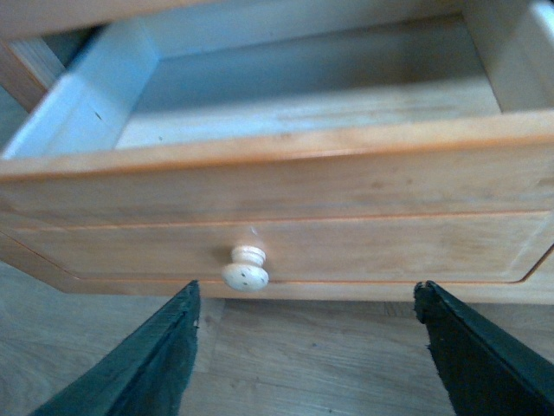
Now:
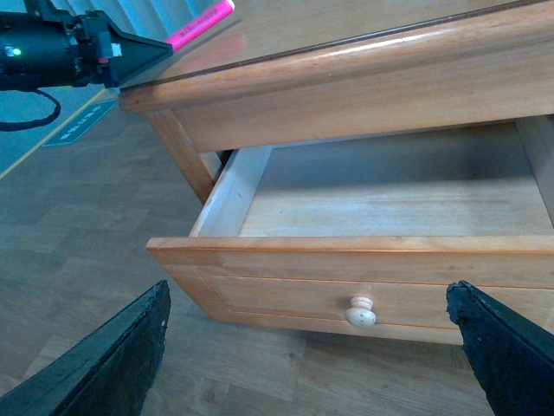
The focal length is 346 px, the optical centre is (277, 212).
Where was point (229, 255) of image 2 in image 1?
[13, 189]
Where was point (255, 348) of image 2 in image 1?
hidden
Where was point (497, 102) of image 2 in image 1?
out of view
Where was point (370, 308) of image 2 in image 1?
[259, 263]
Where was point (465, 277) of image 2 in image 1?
[399, 201]
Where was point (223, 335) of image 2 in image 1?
[128, 303]
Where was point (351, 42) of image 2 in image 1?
out of view
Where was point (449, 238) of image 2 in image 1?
[373, 129]
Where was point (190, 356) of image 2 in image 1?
[87, 331]
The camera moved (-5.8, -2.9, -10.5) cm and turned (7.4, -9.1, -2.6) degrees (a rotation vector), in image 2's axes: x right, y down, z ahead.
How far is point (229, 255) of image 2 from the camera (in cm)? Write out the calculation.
Match in image 1: (13, 189)
Lens distortion: small
Without the rotation = (13, 189) rotated by (-7.4, 9.1, 2.6) degrees = (92, 224)
Disparity in x = 92 - 229 = -137 px
Pixels from centre = 92 - 277 = -185 px
Depth = (focal length · move right - pixels from centre · move ahead) / disparity = (346 · (-5.8) - (-185) · (-10.5)) / (-137) = (-2006.8 - 1942.5) / (-137) = -3949.3 / (-137) = 28.8 cm
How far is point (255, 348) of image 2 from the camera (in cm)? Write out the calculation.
Match in image 1: hidden, so can't triangulate
Estimated depth ≈ 64.7 cm
